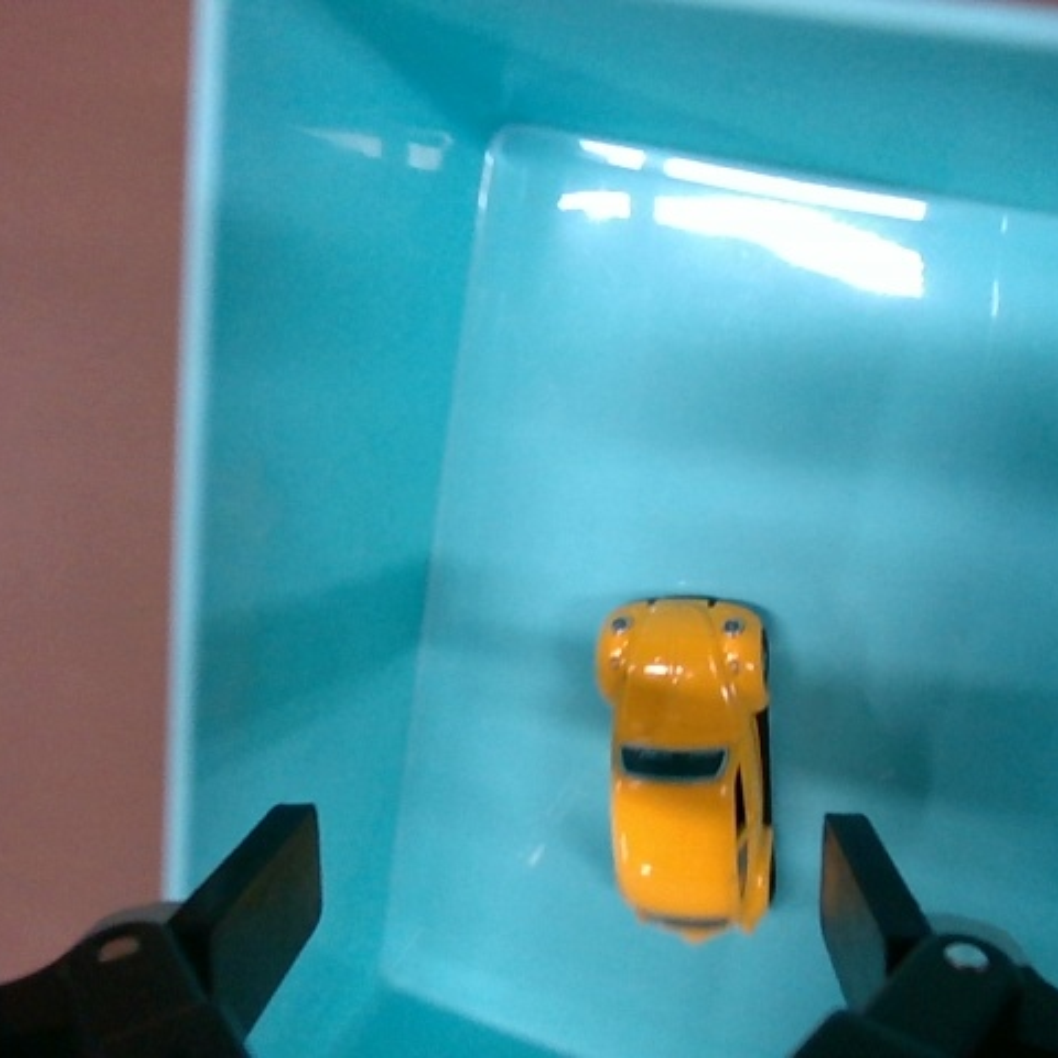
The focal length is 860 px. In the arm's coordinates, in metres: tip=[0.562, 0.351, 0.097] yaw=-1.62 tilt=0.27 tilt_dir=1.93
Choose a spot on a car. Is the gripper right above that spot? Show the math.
Car: pixel (686, 761)
Where the gripper would land: (653, 718)
Gap right in the picture ≈ 0.010 m
Gap up in the picture ≈ -0.009 m
Picture right, in the arm's axes = (cos(yaw), sin(yaw)) = (cos(-1.62), sin(-1.62)) = (-0.049, -0.999)
Picture up, in the arm's axes = (-sin(yaw), cos(yaw)) = (0.999, -0.049)
Move = gap right · picture right + gap up · picture up = 0.010 · (-0.049, -0.999) + (-0.009) · (0.999, -0.049) = (-0.009, -0.010) m
Target = tip + move = (0.562, 0.351) + (-0.009, -0.010) = (0.553, 0.341) m
Length of the move = √((-0.009)² + (-0.010)²) = 0.013 m
Lined up (within 0.02 m)? 0.013 < 0.02, so yes
